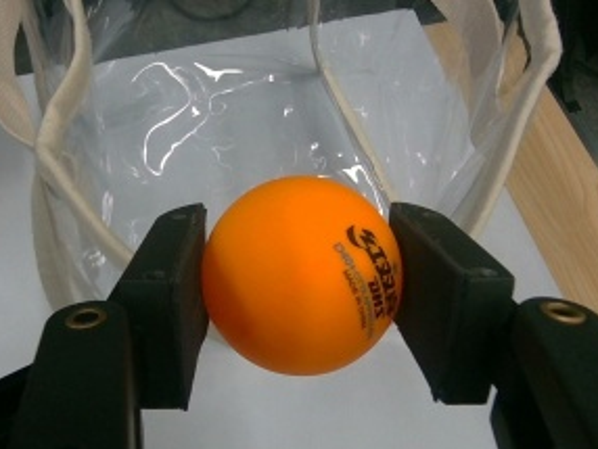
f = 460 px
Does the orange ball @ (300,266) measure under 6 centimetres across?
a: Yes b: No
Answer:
a: Yes
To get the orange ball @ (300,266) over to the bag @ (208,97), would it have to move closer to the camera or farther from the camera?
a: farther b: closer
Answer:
a: farther
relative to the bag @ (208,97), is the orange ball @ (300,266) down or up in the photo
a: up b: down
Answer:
b: down
